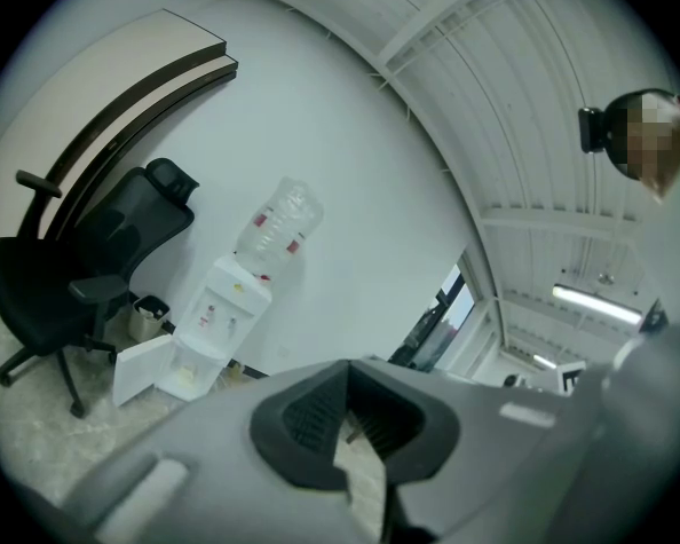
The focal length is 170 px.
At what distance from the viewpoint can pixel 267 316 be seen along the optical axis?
3.708ft

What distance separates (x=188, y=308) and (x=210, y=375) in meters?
0.40

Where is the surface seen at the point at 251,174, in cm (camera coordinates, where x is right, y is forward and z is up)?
(-55.2, 92.8, 61.2)

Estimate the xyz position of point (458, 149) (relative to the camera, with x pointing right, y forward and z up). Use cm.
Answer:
(119.3, 132.7, 124.8)

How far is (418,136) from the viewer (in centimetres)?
134.1

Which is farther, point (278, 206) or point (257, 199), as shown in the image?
point (257, 199)

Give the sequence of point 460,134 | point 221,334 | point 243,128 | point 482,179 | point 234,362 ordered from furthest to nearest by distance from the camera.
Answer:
1. point 482,179
2. point 460,134
3. point 234,362
4. point 243,128
5. point 221,334

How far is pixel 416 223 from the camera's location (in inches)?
59.77

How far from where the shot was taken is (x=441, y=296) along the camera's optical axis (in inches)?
93.47

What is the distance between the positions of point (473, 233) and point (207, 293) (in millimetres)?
2789

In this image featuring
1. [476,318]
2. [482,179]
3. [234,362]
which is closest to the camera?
[234,362]

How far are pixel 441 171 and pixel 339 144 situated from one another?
1.18m

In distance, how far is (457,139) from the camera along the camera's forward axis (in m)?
1.25

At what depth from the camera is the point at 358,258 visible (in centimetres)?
133.8

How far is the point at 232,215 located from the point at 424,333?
9.245 ft

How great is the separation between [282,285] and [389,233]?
3.154 ft

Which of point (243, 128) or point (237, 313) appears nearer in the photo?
point (237, 313)

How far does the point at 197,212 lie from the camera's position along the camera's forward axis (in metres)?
0.85

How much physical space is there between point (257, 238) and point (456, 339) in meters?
3.65

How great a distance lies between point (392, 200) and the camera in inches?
53.52

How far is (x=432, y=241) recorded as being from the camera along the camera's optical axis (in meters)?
1.66

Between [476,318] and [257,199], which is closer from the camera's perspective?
[257,199]

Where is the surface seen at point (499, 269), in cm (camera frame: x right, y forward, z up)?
(248.0, 211.3, 5.1)
